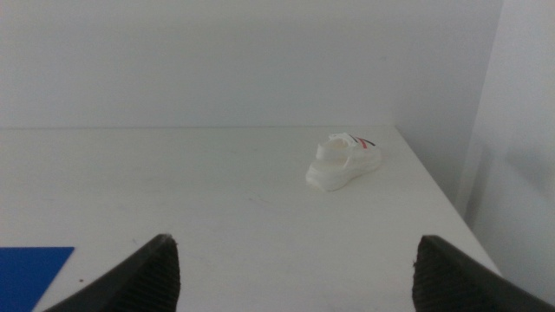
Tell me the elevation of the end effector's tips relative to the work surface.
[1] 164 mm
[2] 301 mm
[1]

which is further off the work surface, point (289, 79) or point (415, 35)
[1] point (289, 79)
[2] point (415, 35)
[2]

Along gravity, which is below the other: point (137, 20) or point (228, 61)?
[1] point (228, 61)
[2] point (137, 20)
[1]

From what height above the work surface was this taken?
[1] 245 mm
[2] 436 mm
[1]

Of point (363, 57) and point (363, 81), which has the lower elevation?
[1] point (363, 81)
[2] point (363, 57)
[1]

